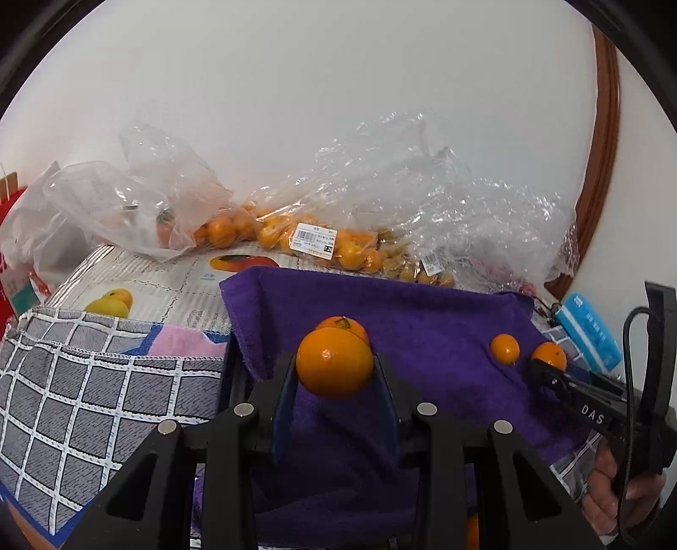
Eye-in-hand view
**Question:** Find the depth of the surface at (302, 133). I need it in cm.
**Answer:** about 32.5 cm

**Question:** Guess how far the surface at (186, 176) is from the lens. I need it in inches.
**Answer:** about 8.5 in

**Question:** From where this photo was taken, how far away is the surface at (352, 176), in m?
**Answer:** about 0.318 m

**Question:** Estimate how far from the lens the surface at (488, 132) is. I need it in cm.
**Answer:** about 33.3 cm

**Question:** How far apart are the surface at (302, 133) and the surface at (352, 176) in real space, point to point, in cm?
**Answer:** about 10.4 cm

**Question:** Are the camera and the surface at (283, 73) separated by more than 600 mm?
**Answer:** no

